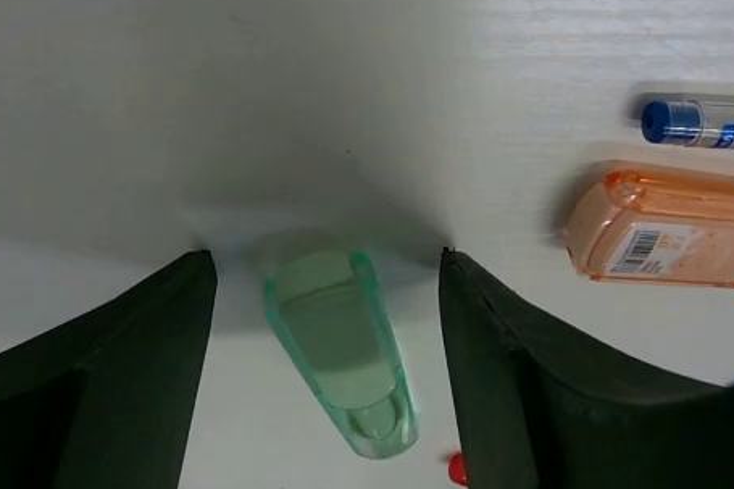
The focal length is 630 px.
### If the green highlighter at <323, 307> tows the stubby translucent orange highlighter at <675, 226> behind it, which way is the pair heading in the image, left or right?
Left

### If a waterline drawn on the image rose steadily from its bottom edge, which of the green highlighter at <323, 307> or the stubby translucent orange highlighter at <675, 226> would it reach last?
The stubby translucent orange highlighter

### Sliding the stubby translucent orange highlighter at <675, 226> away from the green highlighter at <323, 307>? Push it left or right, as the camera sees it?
Right

